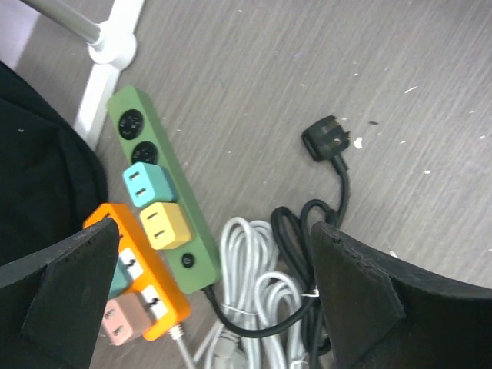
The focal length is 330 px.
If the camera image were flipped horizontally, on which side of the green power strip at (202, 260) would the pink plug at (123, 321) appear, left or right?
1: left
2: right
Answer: 2
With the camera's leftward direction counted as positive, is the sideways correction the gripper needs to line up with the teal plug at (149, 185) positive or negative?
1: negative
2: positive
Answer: 2
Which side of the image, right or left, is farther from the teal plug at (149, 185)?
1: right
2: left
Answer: 1
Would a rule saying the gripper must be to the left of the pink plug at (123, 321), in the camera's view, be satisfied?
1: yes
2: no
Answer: 2
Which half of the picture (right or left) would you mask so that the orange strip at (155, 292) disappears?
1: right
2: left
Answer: 2
